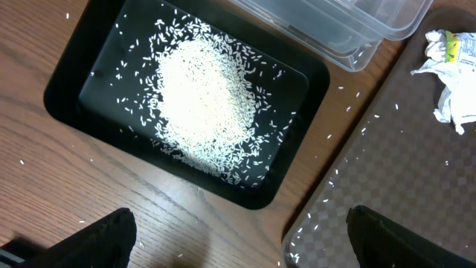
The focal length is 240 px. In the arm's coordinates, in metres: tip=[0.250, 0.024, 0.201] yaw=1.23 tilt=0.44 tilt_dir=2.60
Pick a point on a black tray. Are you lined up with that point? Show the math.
Black tray: at (79, 94)
Spot straight below the gripper: (223, 158)
Offset right in the image ≈ -0.173 m
Offset up in the image ≈ 0.075 m
Image right, in the arm's axes = (cos(yaw), sin(yaw)) = (cos(1.23), sin(1.23)) = (0.334, 0.942)
Image up, in the arm's axes = (-sin(yaw), cos(yaw)) = (-0.942, 0.334)
Move = offset right × image right + offset up × image up = -0.173 × (0.334, 0.942) + 0.075 × (-0.942, 0.334) = (-0.128, -0.138) m
Target = tip + move = (0.250, 0.024) + (-0.128, -0.138) = (0.122, -0.114) m
Distance to move = √((-0.128)² + (-0.138)²) = 0.188 m
Lined up (within 0.02 m)? 0.188 ≥ 0.02, so no
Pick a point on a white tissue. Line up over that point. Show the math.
White tissue: at (457, 74)
Spot straight below the gripper: (223, 158)
Offset right in the image ≈ 0.277 m
Offset up in the image ≈ 0.104 m
Image right, in the arm's axes = (cos(yaw), sin(yaw)) = (cos(1.23), sin(1.23)) = (0.334, 0.942)
Image up, in the arm's axes = (-sin(yaw), cos(yaw)) = (-0.942, 0.334)
Move = offset right × image right + offset up × image up = 0.277 × (0.334, 0.942) + 0.104 × (-0.942, 0.334) = (-0.005, 0.296) m
Target = tip + move = (0.250, 0.024) + (-0.005, 0.296) = (0.245, 0.320) m
Distance to move = √((-0.005)² + 0.296²) = 0.296 m
Lined up before the move (within 0.02 m)? 0.296 ≥ 0.02, so no
